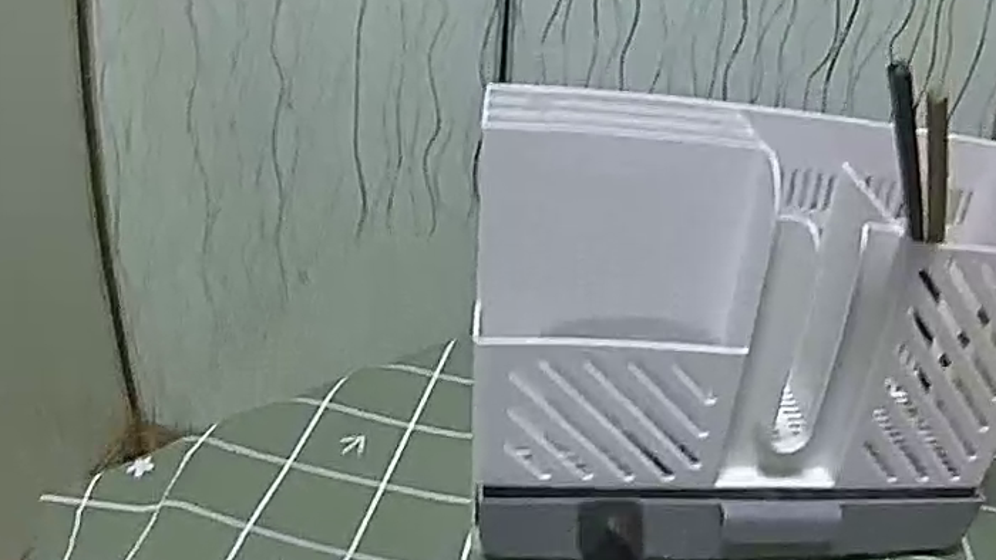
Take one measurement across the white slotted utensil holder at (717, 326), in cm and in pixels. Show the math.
True span ≈ 19.1 cm
Edges: (757, 556), (775, 109)
Span in the image = √((775 - 757)² + (556 - 109)²) = 447 px
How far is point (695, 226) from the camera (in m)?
0.316
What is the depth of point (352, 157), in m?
0.787
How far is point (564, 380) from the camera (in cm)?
32.9
